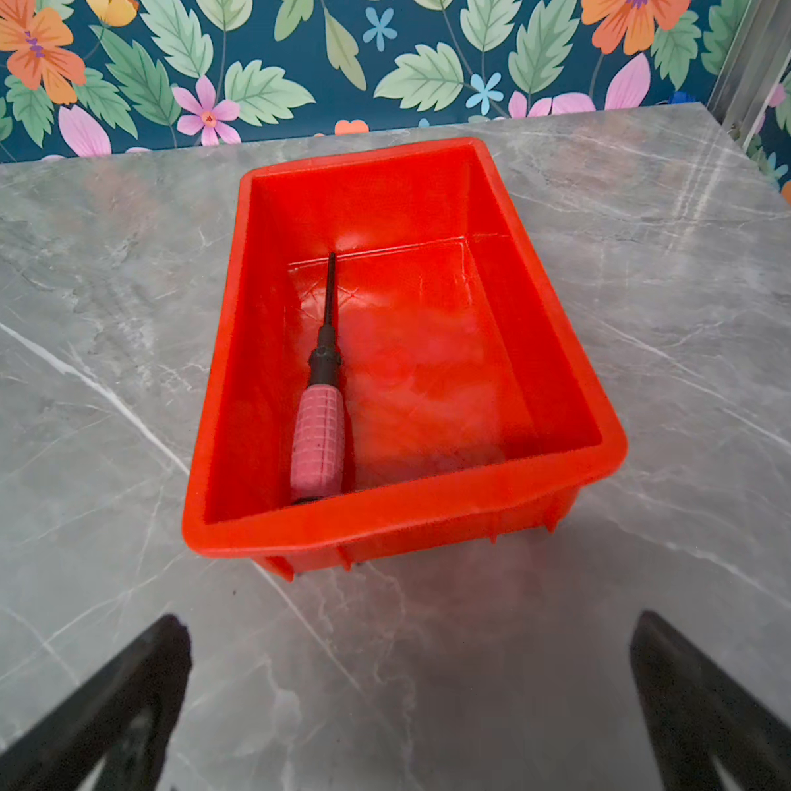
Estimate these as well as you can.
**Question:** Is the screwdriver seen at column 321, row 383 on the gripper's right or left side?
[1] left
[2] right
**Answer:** [1] left

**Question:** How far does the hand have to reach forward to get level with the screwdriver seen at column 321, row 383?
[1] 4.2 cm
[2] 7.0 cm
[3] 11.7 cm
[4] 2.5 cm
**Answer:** [3] 11.7 cm

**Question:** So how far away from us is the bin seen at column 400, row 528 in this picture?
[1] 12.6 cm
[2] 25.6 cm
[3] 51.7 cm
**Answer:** [1] 12.6 cm

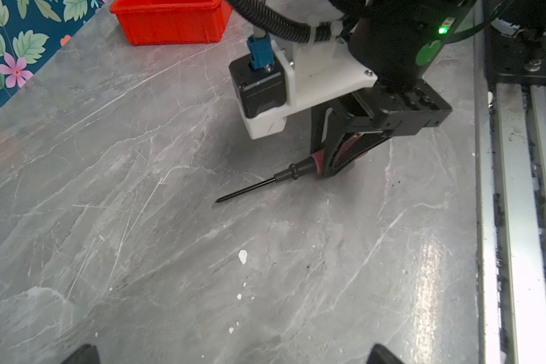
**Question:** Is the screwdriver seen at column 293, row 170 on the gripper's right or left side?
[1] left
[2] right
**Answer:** [2] right

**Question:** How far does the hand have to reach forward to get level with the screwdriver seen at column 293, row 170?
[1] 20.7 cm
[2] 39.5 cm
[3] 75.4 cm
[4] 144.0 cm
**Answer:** [1] 20.7 cm

